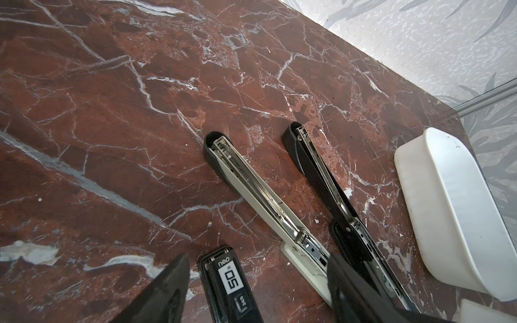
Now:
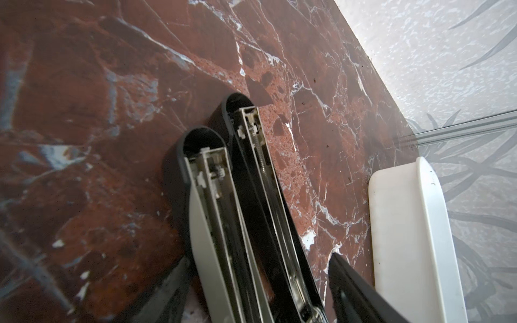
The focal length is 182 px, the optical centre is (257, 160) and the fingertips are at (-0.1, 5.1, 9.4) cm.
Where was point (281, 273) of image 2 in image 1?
[332, 199]
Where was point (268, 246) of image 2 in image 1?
[322, 187]
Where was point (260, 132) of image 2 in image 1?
[308, 136]
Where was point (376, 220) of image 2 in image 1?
[403, 180]
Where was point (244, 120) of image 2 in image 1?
[299, 132]
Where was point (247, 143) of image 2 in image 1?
[302, 142]
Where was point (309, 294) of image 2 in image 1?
[351, 212]
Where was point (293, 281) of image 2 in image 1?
[340, 204]
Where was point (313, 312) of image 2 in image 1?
[353, 219]
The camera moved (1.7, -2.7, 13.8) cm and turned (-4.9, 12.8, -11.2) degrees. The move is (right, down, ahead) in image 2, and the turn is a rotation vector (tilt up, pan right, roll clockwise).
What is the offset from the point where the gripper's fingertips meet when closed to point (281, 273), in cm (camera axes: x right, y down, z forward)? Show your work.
In image 1: (332, 199)
Lens distortion: small
Corrected for the turn = (332, 199) rotated by (4.9, -12.8, 11.2) degrees = (280, 190)
Parallax in y = 190 - 273 = -83 px
Pixels from centre = 190 - 160 = 30 px
Depth = (focal length * move down - pixels from centre * move ahead) / parallax = (182 * (-2.7) - 30 * 13.8) / (-83) = (-491.4 - 414) / (-83) = -905.4 / (-83) = 10.9 cm
Right of the camera ~ 1.5 cm
Down from the camera ~ 6.4 cm
Offset = (right, down, depth) - fingertips = (1.5, 6.4, 10.9) - (-0.1, 5.1, 9.4) = (1.6, 1.3, 1.5) cm
Between the fingers? no
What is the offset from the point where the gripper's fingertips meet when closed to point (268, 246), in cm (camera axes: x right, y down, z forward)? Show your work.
In image 1: (322, 187)
Lens distortion: small
Corrected for the turn = (322, 187) rotated by (4.9, -12.8, 11.2) degrees = (274, 178)
Parallax in y = 178 - 246 = -68 px
Pixels from centre = 178 - 160 = 18 px
Depth = (focal length * move down - pixels from centre * move ahead) / parallax = (182 * (-2.7) - 18 * 13.8) / (-68) = (-491.4 - 248.4) / (-68) = -739.8 / (-68) = 10.9 cm
Right of the camera ~ 0.6 cm
Down from the camera ~ 4.8 cm
Offset = (right, down, depth) - fingertips = (0.6, 4.8, 10.9) - (-0.1, 5.1, 9.4) = (0.7, -0.3, 1.5) cm
Between the fingers? maybe
